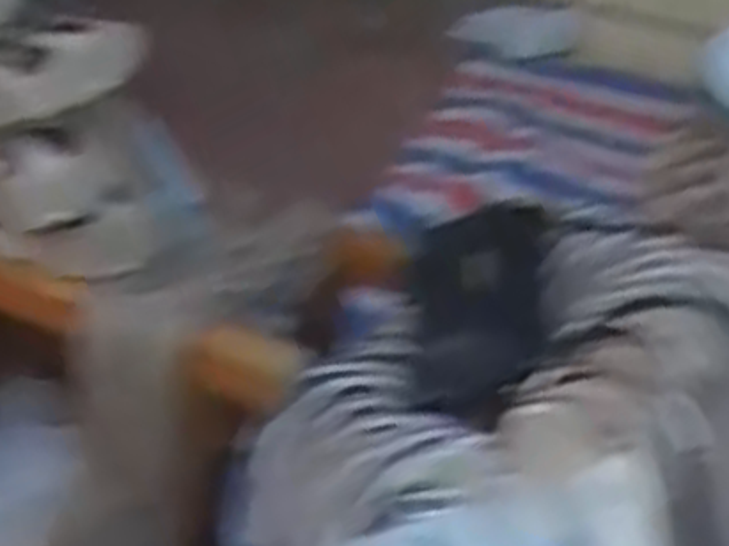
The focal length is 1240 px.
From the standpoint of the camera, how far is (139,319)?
0.966 meters

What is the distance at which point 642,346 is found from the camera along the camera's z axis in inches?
33.04

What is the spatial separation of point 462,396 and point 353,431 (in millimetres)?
81

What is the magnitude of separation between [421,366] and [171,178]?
256 mm

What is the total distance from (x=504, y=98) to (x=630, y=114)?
0.633 feet

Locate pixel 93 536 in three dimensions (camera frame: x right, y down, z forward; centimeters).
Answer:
(-20.7, 20.1, 97.1)

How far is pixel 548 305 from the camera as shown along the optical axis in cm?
98.2

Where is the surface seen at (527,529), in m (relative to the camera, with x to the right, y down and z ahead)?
(0.115, 0.180, 0.870)

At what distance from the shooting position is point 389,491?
847mm

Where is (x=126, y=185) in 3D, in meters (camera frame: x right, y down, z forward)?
(-0.181, -0.067, 0.962)

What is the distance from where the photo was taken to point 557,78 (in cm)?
187.6

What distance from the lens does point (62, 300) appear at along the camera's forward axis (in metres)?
0.969

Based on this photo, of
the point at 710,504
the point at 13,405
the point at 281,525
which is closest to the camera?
the point at 710,504

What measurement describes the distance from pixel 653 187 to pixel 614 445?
829mm

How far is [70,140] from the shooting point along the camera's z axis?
95.1 cm

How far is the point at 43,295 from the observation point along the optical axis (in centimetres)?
97.1

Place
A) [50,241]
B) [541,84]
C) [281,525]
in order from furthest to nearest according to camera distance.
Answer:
1. [541,84]
2. [50,241]
3. [281,525]

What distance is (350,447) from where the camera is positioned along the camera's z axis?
2.863 feet

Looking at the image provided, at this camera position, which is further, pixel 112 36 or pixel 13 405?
pixel 13 405

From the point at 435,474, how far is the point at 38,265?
13.99 inches

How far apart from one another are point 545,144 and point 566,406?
0.937m

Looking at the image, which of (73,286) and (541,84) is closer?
(73,286)

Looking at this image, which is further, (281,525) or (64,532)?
(64,532)
